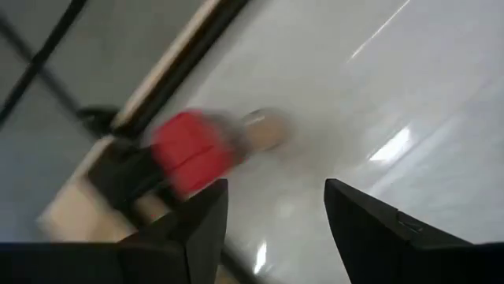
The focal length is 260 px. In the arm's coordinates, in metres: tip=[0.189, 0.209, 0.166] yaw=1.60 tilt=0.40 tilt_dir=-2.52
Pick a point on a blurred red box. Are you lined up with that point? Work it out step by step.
Blurred red box: pixel (185, 154)
Where the gripper would land: (301, 158)
Offset right in the picture: about -0.093 m
Offset up in the picture: about 0.010 m
Picture right, in the arm's axes = (cos(yaw), sin(yaw)) = (cos(1.60), sin(1.60)) = (-0.029, 1.000)
Picture up, in the arm's axes = (-sin(yaw), cos(yaw)) = (-1.000, -0.029)
Move = offset right * picture right + offset up * picture up = -0.093 * (-0.029, 1.000) + 0.010 * (-1.000, -0.029) = (-0.007, -0.093) m
Goal = tip + move = (0.189, 0.209) + (-0.007, -0.093) = (0.182, 0.116) m
Length of the move = sqrt((-0.007)^2 + (-0.093)^2) = 0.093 m
Lined up (within 0.02 m)? 0.093 >= 0.02, so no
